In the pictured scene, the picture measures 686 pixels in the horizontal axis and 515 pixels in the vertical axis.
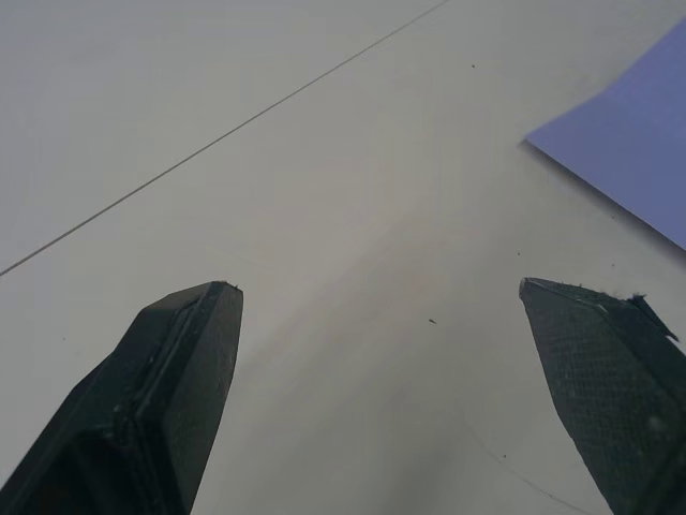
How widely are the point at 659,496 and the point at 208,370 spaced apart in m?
0.073

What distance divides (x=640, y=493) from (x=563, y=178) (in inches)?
8.61

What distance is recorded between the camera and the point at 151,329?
2.67 inches

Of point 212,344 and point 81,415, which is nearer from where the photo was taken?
point 81,415

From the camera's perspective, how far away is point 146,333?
0.221 ft

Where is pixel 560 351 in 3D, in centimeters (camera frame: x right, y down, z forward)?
(4.4, 1.9, 8.5)

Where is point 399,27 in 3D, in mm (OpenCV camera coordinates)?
(45, -185, 338)

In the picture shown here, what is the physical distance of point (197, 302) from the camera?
0.078 meters

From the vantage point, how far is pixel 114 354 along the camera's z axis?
0.208 feet

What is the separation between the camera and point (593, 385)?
0.073m

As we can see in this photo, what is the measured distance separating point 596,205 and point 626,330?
19.9 centimetres

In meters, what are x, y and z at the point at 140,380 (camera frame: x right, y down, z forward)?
(-0.029, 0.017, 0.059)

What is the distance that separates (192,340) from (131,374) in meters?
0.011

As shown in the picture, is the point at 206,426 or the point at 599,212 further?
the point at 599,212

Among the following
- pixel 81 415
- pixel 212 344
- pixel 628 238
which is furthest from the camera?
pixel 628 238

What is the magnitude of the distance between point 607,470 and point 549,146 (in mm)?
229

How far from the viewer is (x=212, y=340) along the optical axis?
7.8 cm

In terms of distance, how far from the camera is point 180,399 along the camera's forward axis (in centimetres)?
6.2

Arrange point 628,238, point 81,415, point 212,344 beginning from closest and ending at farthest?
point 81,415 < point 212,344 < point 628,238

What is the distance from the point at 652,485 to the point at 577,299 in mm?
30

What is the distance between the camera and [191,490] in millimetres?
68

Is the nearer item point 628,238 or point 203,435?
point 203,435

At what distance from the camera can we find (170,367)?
0.205ft
